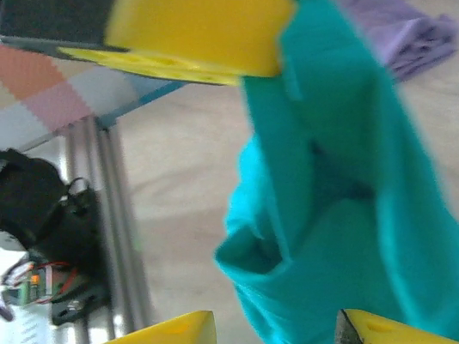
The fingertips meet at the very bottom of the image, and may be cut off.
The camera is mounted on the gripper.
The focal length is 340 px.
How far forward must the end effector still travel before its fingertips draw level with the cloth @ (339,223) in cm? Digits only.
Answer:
3.4
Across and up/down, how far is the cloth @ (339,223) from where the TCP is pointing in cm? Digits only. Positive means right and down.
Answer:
(2.2, -1.4)
